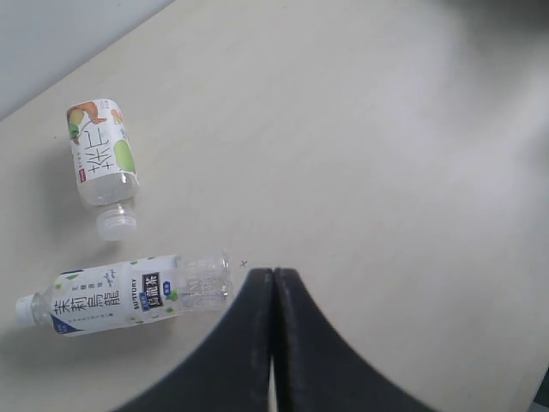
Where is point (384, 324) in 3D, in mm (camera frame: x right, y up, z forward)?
(120, -148, 456)

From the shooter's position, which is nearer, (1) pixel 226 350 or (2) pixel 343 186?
(1) pixel 226 350

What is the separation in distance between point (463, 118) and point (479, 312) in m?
0.266

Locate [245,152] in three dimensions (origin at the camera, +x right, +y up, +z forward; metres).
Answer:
(-0.036, 0.046, 0.557)

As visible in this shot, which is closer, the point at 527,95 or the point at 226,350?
the point at 226,350

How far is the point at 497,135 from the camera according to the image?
578 millimetres

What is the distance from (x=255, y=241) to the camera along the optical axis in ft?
1.632

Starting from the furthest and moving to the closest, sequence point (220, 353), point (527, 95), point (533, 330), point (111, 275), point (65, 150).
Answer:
point (527, 95), point (65, 150), point (533, 330), point (111, 275), point (220, 353)

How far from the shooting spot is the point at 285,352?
82mm

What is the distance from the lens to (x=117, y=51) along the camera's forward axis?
0.638 meters

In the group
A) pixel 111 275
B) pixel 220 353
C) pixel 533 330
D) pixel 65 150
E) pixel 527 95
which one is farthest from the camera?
pixel 527 95

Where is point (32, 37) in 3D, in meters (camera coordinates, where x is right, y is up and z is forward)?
(-0.307, 0.191, 0.545)

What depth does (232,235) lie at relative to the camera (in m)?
0.500

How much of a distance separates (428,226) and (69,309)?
1.313 feet

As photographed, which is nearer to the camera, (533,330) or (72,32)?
(533,330)

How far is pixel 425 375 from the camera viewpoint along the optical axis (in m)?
0.433

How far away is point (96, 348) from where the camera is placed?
43.9 centimetres

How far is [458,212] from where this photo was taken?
0.521 meters

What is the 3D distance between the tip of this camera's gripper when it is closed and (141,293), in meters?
0.318

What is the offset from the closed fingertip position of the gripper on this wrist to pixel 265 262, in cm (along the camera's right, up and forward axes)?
(-1.0, -5.5, 36.6)

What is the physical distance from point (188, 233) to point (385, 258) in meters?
0.233

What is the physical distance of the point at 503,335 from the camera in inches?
17.87

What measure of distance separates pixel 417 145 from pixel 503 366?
275 mm

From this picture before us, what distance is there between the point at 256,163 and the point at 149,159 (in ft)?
0.456

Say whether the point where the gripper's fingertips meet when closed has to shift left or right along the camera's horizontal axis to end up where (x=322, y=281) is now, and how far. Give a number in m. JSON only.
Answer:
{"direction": "right", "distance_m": 0.055}

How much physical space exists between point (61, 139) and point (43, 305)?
23.9 cm

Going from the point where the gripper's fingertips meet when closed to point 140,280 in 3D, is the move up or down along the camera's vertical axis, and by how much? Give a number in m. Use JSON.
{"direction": "down", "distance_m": 0.058}
